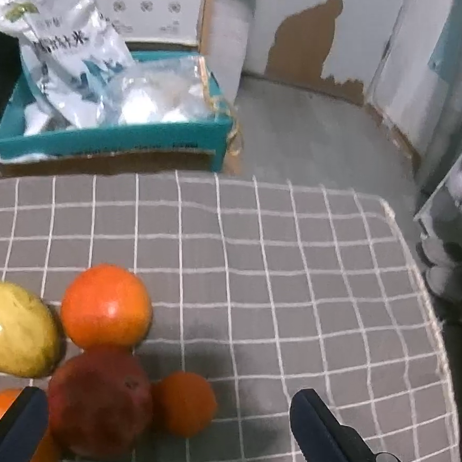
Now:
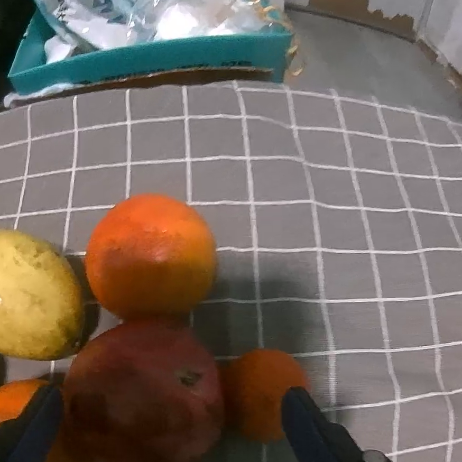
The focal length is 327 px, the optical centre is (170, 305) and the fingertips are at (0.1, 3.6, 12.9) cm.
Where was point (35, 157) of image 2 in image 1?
[20, 223]
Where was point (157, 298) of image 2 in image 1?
[109, 337]
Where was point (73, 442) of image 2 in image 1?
[56, 429]
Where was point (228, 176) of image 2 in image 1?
[164, 250]
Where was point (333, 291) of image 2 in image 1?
[239, 334]
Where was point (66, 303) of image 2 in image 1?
[48, 337]
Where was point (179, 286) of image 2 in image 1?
[125, 330]
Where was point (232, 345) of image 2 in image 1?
[162, 372]
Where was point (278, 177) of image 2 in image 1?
[202, 251]
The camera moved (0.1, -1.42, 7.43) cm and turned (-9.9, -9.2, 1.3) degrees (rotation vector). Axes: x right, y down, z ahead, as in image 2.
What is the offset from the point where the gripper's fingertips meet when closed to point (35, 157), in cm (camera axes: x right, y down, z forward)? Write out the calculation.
Same point in image 1: (20, 223)
Lens distortion: large, but it mostly cancels out here
Without the rotation = (20, 223) rotated by (9.9, 9.2, -1.3) degrees = (71, 169)
Shift in x = 71 - 35 = 36 px
Pixels from centre = 71 - 170 = -99 px
Depth = (focal length * move right - pixels from centre * move ahead) / shift = (327 * 0.1 - (-99) * 7.43) / 36 = (32.7 - (-735.57)) / 36 = 768.27 / 36 = 21.3 cm
Right of the camera ~ -10.2 cm
Down from the camera ~ -11.1 cm
From the fingertips = (right, down, depth) - fingertips = (-10.2, -11.1, 21.3) - (0.1, 3.6, 12.9) = (-10.3, -14.7, 8.4) cm
Is that point where the fingertips would close? no
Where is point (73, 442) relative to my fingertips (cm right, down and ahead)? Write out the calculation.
Same point in image 1: (56, 429)
Lens distortion: large, but it mostly cancels out here
Without the rotation = (56, 429) rotated by (9.9, 9.2, -1.3) degrees = (118, 366)
Shift in y = 366 - 442 = -76 px
Pixels from centre = 366 - 305 = 61 px
Depth = (focal length * move down - pixels from centre * move ahead) / shift = (327 * (-1.42) - 61 * 7.43) / (-76) = (-464.34 - 453.23) / (-76) = -917.57 / (-76) = 12.1 cm
Right of the camera ~ -3.9 cm
Down from the camera ~ 5.6 cm
From the fingertips = (right, down, depth) - fingertips = (-3.9, 5.6, 12.1) - (0.1, 3.6, 12.9) = (-4.0, 2.0, -0.8) cm
Is that point where the fingertips would close? maybe
